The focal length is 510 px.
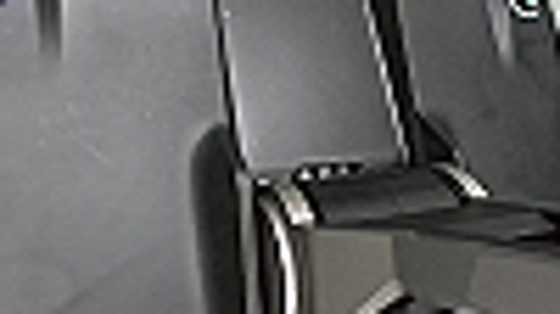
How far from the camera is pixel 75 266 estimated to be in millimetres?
391

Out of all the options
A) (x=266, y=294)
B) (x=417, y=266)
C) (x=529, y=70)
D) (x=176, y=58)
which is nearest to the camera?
(x=417, y=266)

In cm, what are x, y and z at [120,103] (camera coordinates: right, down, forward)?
(-12.6, -4.3, 41.5)

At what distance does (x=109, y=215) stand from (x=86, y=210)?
0.65 inches

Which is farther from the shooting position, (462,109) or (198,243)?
(462,109)

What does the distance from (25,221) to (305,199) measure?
0.203 meters

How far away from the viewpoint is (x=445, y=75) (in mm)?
518

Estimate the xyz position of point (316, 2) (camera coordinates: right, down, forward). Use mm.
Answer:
(39, -165, 534)

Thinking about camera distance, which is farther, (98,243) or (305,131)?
(305,131)

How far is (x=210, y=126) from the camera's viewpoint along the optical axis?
42.8 cm

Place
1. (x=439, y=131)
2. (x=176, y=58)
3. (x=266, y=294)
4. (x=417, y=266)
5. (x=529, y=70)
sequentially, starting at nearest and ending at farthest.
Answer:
(x=417, y=266) → (x=266, y=294) → (x=176, y=58) → (x=439, y=131) → (x=529, y=70)

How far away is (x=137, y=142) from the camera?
0.413 metres

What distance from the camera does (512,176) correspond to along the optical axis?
1.719 ft

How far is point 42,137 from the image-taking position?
0.398 metres

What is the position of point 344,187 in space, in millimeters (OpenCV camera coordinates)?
(49, 23, 381)

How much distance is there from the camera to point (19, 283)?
15.01 inches

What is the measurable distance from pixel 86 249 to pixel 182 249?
0.222 ft

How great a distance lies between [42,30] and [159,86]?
0.316 feet

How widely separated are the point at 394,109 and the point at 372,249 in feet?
0.868

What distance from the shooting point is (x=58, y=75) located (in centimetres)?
40.6

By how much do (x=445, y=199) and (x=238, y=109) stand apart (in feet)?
0.668

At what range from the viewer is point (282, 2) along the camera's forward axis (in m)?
0.522

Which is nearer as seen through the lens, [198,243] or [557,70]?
[198,243]
